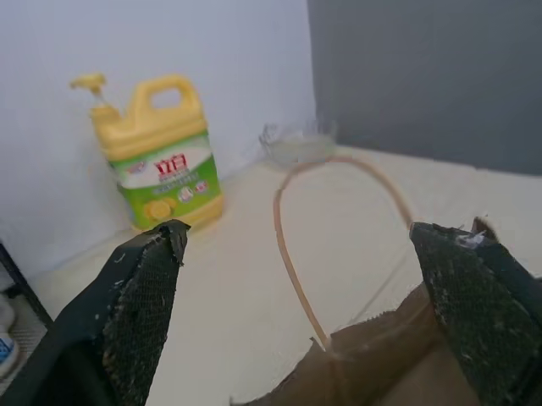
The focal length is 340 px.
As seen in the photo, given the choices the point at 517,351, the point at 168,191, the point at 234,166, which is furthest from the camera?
the point at 234,166

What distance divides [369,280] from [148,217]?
304 millimetres

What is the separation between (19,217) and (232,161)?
0.38m

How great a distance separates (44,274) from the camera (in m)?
0.48

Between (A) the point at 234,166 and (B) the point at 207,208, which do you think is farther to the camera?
(A) the point at 234,166

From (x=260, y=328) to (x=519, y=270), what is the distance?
307mm

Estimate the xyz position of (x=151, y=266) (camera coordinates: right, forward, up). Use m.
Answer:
(-0.028, 0.077, -0.014)

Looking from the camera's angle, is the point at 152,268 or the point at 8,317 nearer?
the point at 152,268

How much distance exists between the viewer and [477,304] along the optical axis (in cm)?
7.2

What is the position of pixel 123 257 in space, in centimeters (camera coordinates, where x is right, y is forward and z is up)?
(-3.3, 7.4, -1.2)

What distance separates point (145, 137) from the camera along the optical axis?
1.417ft

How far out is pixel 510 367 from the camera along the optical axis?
0.06 metres

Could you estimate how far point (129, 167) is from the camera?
1.416 ft

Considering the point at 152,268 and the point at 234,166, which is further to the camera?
the point at 234,166

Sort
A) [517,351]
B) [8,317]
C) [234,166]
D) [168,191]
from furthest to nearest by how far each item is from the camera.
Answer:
[234,166], [168,191], [8,317], [517,351]

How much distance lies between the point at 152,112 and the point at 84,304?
43.2 cm

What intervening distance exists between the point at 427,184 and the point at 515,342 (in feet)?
1.75

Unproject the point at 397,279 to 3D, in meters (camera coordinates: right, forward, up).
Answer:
(0.141, 0.377, -0.084)

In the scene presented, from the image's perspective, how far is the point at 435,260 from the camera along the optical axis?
90mm

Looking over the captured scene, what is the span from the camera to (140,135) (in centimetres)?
42.8

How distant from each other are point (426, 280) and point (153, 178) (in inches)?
16.24

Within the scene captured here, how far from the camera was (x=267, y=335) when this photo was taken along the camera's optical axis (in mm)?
336

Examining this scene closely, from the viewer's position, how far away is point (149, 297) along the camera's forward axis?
0.07m
